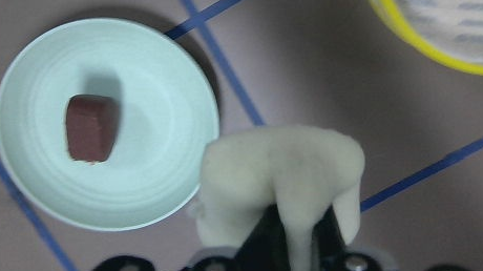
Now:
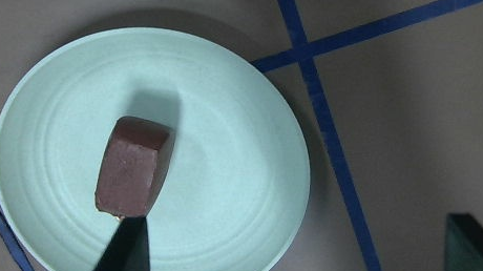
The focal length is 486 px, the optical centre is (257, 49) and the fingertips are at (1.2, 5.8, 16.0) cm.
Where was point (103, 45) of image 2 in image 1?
[57, 40]
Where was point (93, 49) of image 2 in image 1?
[51, 44]
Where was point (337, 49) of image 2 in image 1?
[221, 13]
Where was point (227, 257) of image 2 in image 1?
[175, 184]
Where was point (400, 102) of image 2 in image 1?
[273, 40]
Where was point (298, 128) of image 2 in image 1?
[205, 76]
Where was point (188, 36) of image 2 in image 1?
[114, 21]
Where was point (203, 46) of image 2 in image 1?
[126, 28]
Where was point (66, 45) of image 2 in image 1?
[31, 43]
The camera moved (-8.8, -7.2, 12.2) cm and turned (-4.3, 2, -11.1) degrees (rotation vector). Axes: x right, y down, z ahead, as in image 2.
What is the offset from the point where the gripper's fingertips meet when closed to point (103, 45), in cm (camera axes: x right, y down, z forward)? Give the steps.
Same point in image 1: (57, 40)
Lens distortion: small
Corrected for the turn = (57, 40) rotated by (4.3, -2, 11.1) degrees = (45, -38)
Parallax in y = -38 - 45 = -83 px
Pixels from centre = -38 - 49 = -87 px
Depth = (focal length · move down - pixels from centre · move ahead) / parallax = (486 · (-7.2) - (-87) · 12.2) / (-83) = (-3499.2 - (-1061.4)) / (-83) = -2437.8 / (-83) = 29.4 cm
Right of the camera = (x - centre x) · depth / focal length = (103 - 257) · 29.4 / 486 = -9.3 cm
Down from the camera = (y - centre y) · depth / focal length = (45 - 49) · 29.4 / 486 = -0.2 cm
Offset = (right, down, depth) - fingertips = (-9.3, -0.2, 29.4) - (1.2, 5.8, 16.0) = (-10.5, -6.0, 13.4) cm
Between the fingers? no
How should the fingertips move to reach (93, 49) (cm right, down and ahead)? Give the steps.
Same point in image 1: (51, 44)
Lens distortion: small
Corrected for the turn = (51, 44) rotated by (4.3, -2, 11.1) degrees = (38, -35)
Parallax in y = -35 - 49 = -84 px
Pixels from centre = -35 - 49 = -84 px
Depth = (focal length · move down - pixels from centre · move ahead) / parallax = (486 · (-7.2) - (-84) · 12.2) / (-84) = (-3499.2 - (-1024.8)) / (-84) = -2474.4 / (-84) = 29.5 cm
Right of the camera = (x - centre x) · depth / focal length = (93 - 257) · 29.5 / 486 = -10.0 cm
Down from the camera = (y - centre y) · depth / focal length = (49 - 49) · 29.5 / 486 = 0.0 cm
Offset = (right, down, depth) - fingertips = (-10.0, 0.0, 29.5) - (1.2, 5.8, 16.0) = (-11.2, -5.8, 13.5) cm
Between the fingers? no
